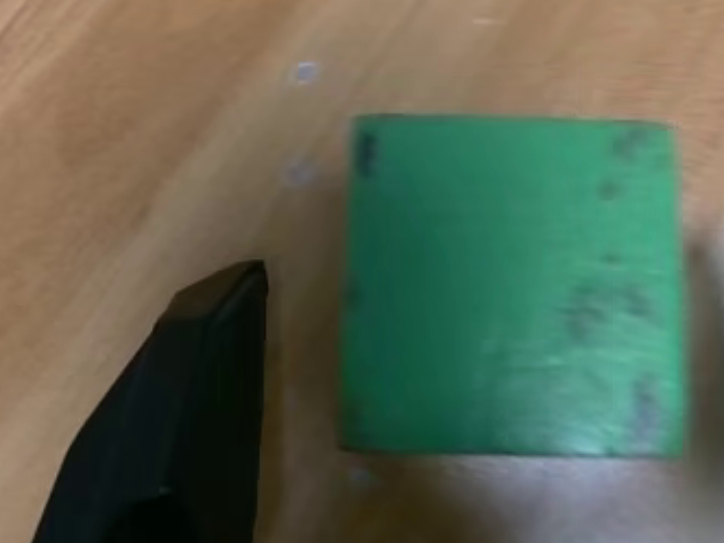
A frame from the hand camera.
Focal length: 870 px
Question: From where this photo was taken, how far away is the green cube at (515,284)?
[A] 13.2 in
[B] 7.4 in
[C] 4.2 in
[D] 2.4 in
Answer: C

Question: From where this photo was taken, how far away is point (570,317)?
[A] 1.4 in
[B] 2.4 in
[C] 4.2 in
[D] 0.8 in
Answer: C

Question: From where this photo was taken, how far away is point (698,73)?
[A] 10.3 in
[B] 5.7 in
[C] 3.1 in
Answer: B

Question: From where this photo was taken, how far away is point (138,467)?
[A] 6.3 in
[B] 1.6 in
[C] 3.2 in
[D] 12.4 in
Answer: C

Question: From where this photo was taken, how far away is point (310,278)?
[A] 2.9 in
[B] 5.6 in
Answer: B

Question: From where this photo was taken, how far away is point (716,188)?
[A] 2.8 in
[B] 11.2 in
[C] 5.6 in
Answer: C

